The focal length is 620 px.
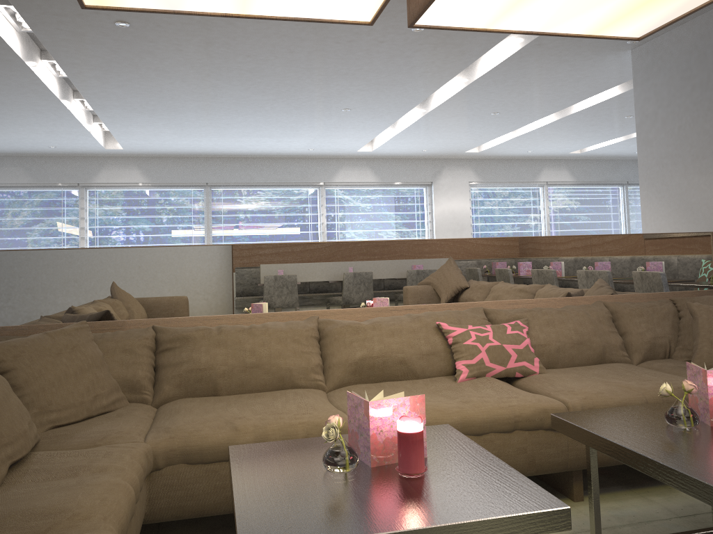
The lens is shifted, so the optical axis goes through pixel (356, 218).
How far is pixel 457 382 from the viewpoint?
8.29 ft

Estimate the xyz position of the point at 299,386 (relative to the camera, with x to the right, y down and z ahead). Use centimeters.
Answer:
(-23, 69, 250)

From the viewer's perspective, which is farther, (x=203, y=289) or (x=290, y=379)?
(x=203, y=289)

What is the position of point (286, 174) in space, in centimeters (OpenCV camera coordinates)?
(-107, -68, 943)

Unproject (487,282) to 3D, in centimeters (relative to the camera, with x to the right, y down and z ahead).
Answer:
(66, 32, 311)

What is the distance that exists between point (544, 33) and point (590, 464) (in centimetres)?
181

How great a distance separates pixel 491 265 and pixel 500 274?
7cm

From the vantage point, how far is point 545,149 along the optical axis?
9445 millimetres

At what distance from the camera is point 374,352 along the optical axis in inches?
101

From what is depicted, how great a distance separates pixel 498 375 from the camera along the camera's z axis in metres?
2.60

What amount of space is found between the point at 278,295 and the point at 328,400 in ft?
2.06

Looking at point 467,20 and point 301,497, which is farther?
point 467,20

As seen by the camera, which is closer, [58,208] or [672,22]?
[672,22]

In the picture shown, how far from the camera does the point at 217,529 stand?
2135 millimetres

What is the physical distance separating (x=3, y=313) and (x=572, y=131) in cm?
721

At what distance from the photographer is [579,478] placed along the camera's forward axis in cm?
228

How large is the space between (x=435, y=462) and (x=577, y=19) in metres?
1.96

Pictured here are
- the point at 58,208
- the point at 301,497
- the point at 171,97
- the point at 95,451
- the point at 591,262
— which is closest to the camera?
the point at 301,497

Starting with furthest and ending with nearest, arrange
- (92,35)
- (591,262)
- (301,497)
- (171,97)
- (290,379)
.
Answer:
1. (171,97)
2. (92,35)
3. (591,262)
4. (290,379)
5. (301,497)

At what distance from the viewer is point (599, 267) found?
3.26m

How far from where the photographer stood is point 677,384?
2.40 meters

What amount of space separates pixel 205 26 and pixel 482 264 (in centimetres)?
245

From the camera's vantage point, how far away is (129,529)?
1518 mm
